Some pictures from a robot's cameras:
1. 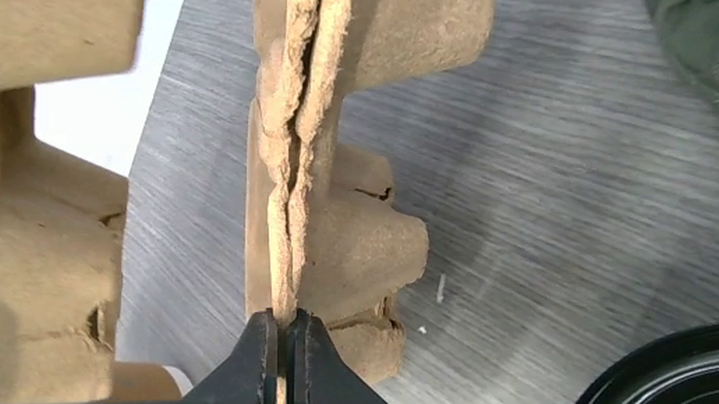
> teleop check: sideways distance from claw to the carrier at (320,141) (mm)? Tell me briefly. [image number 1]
About 7 mm to the right, I think.
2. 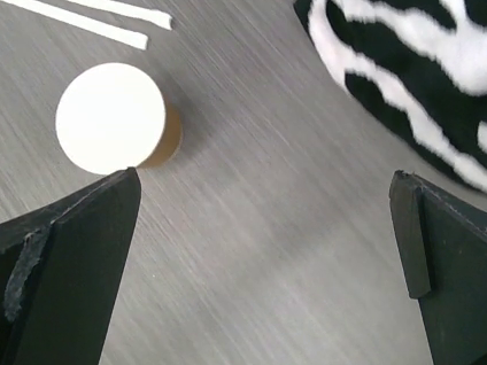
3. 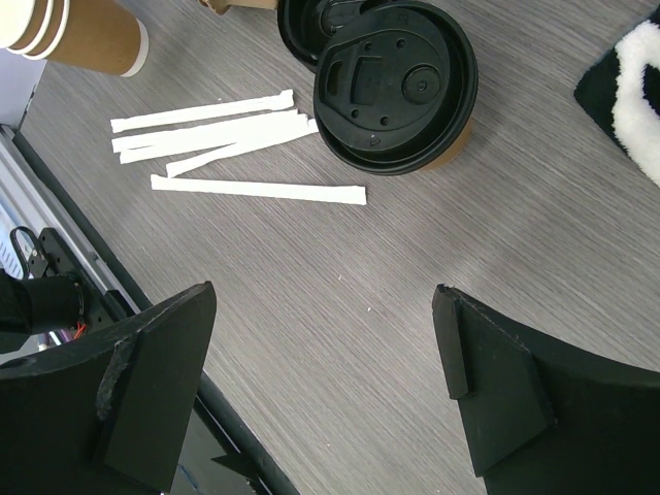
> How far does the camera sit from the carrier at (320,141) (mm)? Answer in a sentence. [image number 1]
It's about 125 mm away.
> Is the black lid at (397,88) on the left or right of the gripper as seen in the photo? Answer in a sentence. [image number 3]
The answer is right.
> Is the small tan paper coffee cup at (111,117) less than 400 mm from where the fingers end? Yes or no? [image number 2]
yes
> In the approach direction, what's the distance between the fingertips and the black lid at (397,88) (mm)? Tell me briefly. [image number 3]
106 mm forward.
